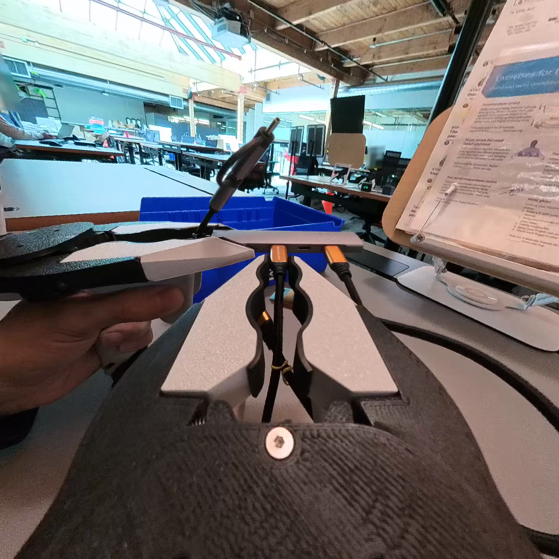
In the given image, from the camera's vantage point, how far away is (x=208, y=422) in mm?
57

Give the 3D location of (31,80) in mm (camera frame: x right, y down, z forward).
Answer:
(-4991, -4007, 4716)

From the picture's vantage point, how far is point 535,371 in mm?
278

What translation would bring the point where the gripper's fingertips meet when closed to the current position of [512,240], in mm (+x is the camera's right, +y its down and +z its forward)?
(292, -34, 141)

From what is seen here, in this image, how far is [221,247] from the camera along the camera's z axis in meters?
0.145

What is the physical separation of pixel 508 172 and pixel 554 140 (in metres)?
0.052

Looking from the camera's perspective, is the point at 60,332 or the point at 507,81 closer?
the point at 60,332

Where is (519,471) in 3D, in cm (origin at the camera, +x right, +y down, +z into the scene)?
(18.4, 14.7, 17.9)

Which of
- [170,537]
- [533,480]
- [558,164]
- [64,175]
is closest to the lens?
[170,537]

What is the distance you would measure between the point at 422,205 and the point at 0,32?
24.759 ft

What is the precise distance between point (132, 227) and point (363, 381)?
0.608 ft

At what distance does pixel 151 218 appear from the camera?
40.8 cm

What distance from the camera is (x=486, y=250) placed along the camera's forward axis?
307mm

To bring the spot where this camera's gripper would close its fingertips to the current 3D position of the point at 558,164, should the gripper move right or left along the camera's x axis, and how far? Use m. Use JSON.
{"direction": "right", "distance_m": 0.342}

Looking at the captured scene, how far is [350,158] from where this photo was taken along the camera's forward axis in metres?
1.836

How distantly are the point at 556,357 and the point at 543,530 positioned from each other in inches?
9.99

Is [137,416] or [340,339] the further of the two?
[340,339]

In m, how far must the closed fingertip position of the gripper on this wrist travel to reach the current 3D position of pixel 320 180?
2.352

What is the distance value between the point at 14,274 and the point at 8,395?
0.081 meters

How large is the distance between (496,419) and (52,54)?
765.4cm

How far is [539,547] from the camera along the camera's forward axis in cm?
12.2

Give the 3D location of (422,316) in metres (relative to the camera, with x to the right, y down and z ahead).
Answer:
(0.218, 0.056, 0.357)

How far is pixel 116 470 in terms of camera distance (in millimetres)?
46

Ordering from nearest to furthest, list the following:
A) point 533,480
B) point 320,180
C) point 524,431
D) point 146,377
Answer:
point 146,377
point 533,480
point 524,431
point 320,180

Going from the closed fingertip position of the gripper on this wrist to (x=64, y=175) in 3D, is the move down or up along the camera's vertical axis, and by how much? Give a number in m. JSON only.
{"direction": "up", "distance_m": 0.386}

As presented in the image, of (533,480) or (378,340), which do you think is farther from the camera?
(533,480)

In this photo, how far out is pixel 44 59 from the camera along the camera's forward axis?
448.5 cm
